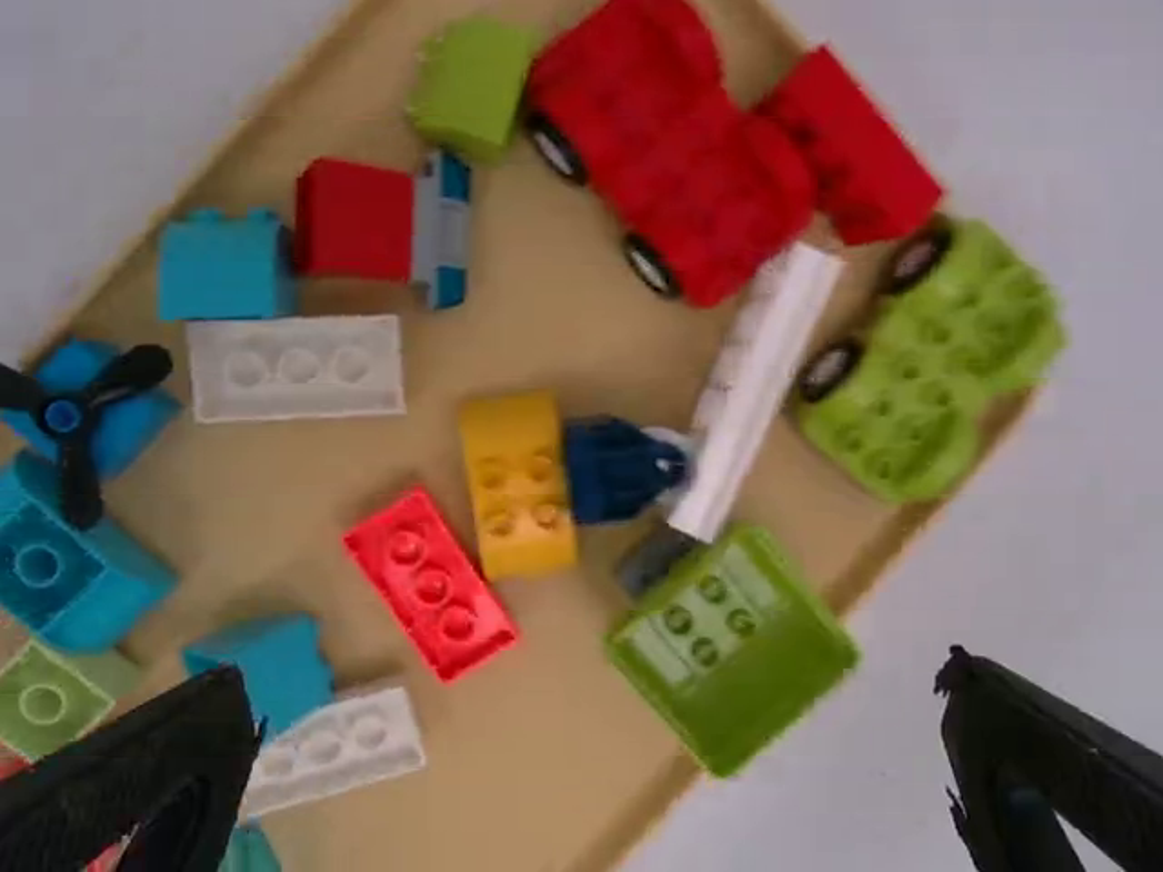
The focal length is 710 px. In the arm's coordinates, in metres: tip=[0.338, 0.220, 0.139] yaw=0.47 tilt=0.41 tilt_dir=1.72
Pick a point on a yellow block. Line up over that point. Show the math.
Yellow block: at (516, 484)
Spot straight below the gripper: (539, 518)
Error right in the image: about -0.008 m
Error up in the image: about 0.012 m
Image right, in the arm's axes = (cos(yaw), sin(yaw)) = (cos(0.47), sin(0.47)) = (0.892, 0.453)
Image up, in the arm's axes = (-sin(yaw), cos(yaw)) = (-0.453, 0.892)
Move = error right * image right + error up * image up = -0.008 * (0.892, 0.453) + 0.012 * (-0.453, 0.892) = (-0.013, 0.007) m
New position = tip + move = (0.338, 0.220) + (-0.013, 0.007) = (0.325, 0.227) m
Distance to move = sqrt((-0.013)^2 + 0.007^2) = 0.015 m
Already lined up (within 0.02 m)? 0.015 < 0.02, so yes
